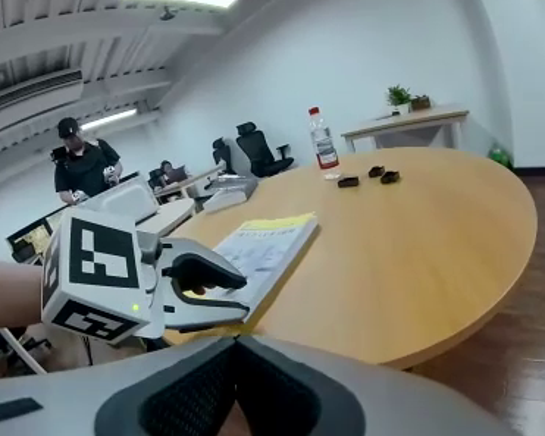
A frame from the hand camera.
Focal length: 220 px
Query: Let me know the depth of pixel x=194, y=65. In m, please.
Result: ~3.38 m
Query: What's the camera depth reading for pixel x=38, y=215? In m, please.
Result: ~3.00 m
Query: Which is farther away in this picture, pixel x=332, y=129 or pixel x=367, y=77?
Result: Pixel x=332, y=129
Query: Pixel x=232, y=69 nearer to the lens than pixel x=416, y=357? Answer yes or no.
Result: No
Query: how about pixel x=168, y=178, is it farther than 2.5 m from the camera
Answer yes or no.
Result: Yes
